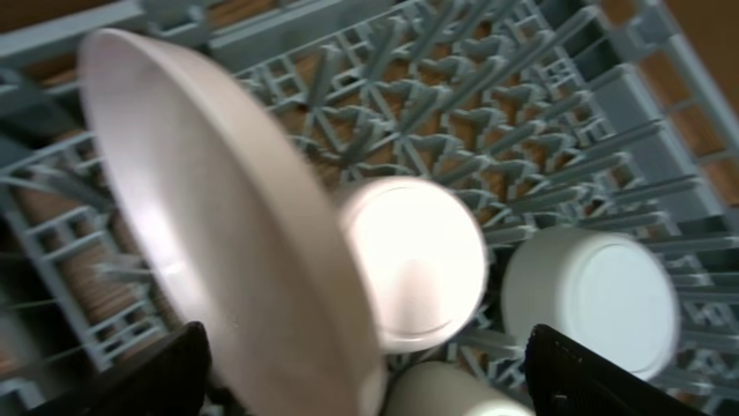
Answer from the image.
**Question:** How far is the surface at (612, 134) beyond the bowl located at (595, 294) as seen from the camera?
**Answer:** 12.3 cm

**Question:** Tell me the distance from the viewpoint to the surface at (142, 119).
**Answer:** 16.4 cm

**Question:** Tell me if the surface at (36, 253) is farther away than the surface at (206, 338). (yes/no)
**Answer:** Yes

